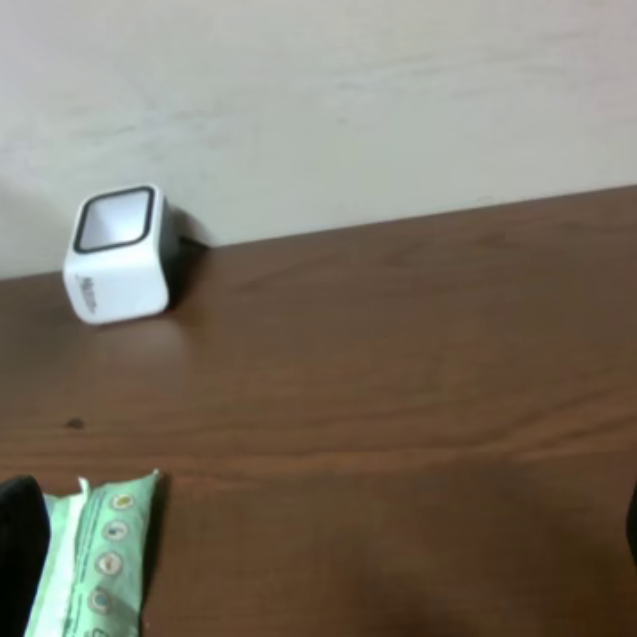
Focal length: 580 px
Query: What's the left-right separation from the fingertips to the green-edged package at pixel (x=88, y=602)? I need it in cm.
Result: left 10.7 cm
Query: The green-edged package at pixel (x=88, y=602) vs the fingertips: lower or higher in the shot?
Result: lower
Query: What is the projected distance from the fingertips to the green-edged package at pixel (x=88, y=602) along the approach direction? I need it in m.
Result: roughly 0.104 m
